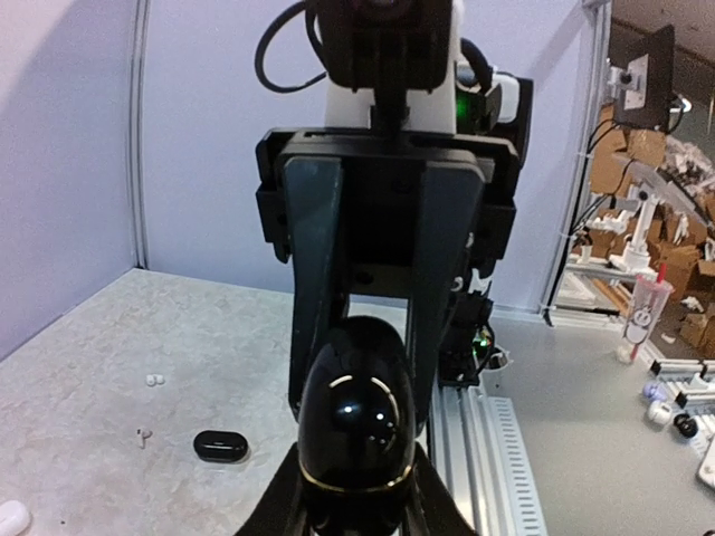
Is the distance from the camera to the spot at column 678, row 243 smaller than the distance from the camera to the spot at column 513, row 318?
No.

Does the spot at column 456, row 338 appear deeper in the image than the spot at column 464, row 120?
Yes.

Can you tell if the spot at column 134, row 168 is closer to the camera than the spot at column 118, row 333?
No.

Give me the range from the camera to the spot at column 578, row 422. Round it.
About 49 centimetres.

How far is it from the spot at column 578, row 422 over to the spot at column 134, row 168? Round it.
approx 107 centimetres

